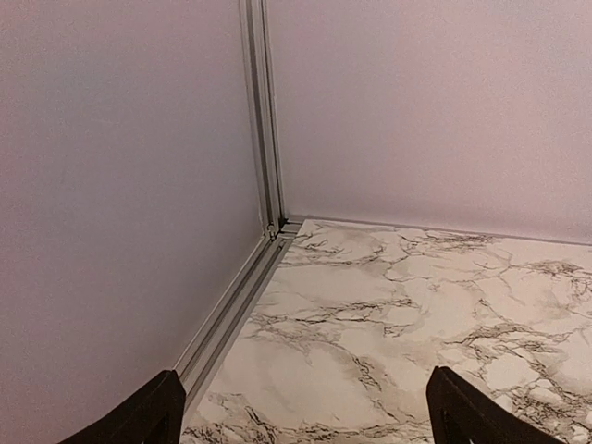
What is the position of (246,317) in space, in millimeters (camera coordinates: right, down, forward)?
(-60, 97, 328)

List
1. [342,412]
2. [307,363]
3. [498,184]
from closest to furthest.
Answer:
[342,412], [307,363], [498,184]

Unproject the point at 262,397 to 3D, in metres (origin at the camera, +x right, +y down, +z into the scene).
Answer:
(-0.033, 0.141, 0.235)

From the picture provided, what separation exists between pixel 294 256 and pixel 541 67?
1.428 feet

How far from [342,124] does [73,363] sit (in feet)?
1.38

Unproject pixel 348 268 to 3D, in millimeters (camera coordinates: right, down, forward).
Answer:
(57, 49, 379)

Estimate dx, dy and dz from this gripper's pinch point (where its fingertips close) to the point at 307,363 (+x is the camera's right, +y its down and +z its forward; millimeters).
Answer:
(4, 69, 170)

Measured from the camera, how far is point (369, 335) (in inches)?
11.29

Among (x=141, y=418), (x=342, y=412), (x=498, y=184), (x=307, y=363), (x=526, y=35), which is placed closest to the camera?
(x=141, y=418)

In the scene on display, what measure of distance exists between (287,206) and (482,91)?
35.1cm

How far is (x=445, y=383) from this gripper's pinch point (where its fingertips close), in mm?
45

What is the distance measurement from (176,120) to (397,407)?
32.2 centimetres

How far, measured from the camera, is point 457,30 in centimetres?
31.5

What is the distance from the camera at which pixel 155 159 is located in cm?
25.3

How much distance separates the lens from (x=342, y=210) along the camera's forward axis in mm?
496

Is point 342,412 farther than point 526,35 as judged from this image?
No

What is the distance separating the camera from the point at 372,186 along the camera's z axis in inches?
18.20

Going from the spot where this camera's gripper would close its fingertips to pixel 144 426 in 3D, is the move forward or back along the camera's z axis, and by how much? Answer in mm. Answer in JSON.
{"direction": "back", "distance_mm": 27}

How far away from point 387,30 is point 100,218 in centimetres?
38.9

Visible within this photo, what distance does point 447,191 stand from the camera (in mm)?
433

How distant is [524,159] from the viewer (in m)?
0.37

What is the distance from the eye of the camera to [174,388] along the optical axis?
0.291 ft

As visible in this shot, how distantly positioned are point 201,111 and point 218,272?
0.19 meters

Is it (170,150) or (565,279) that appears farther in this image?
(565,279)

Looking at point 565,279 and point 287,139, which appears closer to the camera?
point 565,279

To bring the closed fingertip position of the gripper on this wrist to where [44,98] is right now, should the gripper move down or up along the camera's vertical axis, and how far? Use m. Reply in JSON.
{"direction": "up", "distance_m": 0.134}

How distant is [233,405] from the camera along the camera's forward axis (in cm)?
22.8
